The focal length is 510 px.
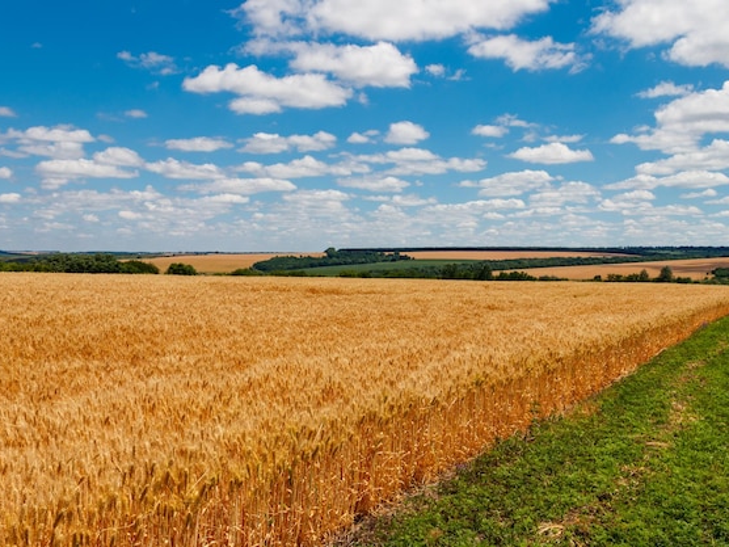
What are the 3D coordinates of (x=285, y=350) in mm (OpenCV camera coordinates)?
(-1723, 1689, 11126)

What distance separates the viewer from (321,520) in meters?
5.26

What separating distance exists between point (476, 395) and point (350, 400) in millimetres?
2626

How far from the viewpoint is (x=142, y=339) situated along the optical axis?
13.4 meters

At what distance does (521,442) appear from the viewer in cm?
808

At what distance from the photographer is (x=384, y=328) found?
52.4 feet

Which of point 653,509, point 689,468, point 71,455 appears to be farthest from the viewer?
point 689,468

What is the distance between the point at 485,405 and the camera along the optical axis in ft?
26.6

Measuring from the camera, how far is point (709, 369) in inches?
571

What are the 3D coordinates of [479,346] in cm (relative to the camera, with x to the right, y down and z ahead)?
(243, 156, 1072)

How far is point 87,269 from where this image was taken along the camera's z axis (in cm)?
7892

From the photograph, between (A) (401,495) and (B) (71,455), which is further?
(A) (401,495)

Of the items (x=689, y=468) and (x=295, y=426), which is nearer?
(x=295, y=426)

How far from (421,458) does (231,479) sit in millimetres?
3295

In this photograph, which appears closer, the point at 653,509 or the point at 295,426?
the point at 295,426

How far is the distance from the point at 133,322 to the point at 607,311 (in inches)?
749

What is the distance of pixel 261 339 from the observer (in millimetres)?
13010

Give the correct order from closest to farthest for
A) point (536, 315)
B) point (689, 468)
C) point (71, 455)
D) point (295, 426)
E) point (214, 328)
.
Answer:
point (71, 455), point (295, 426), point (689, 468), point (214, 328), point (536, 315)

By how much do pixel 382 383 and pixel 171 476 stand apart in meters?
3.50

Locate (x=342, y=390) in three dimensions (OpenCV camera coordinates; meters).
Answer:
(-0.28, 1.53, 6.66)

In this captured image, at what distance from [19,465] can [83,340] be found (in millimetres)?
9925

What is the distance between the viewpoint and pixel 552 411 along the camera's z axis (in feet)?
32.6

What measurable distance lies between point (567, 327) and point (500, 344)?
4713 millimetres
